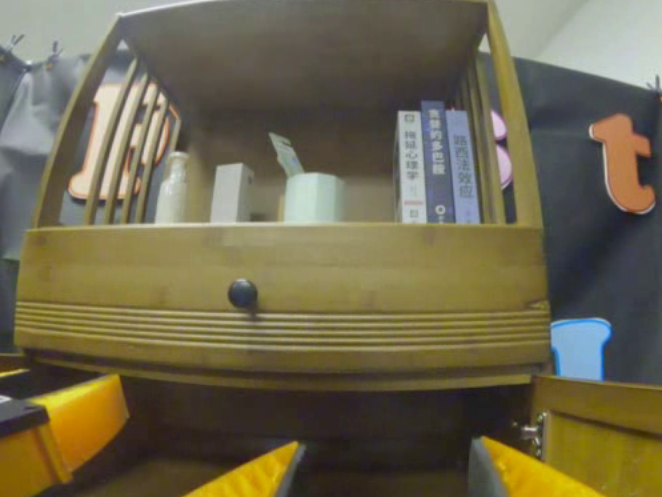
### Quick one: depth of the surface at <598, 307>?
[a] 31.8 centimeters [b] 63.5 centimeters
[b] 63.5 centimeters

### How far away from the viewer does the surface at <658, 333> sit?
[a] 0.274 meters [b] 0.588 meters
[b] 0.588 meters

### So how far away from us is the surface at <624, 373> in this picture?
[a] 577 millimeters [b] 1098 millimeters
[a] 577 millimeters

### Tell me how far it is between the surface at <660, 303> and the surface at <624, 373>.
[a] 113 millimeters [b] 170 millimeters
[b] 170 millimeters

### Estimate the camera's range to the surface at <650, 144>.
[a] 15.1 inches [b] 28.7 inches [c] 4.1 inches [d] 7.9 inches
[b] 28.7 inches

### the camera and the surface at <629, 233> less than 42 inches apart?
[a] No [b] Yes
[b] Yes

